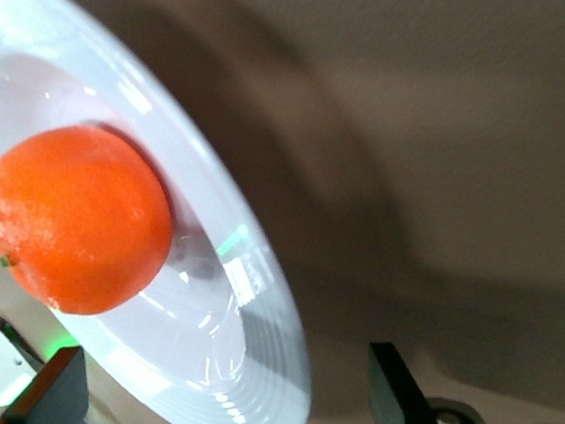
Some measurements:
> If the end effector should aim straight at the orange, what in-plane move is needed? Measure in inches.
left: 1.9 inches / up: 1.9 inches
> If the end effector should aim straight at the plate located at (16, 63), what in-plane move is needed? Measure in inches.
left: 3.0 inches / up: 3.9 inches
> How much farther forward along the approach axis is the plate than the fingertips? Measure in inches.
0.7 inches
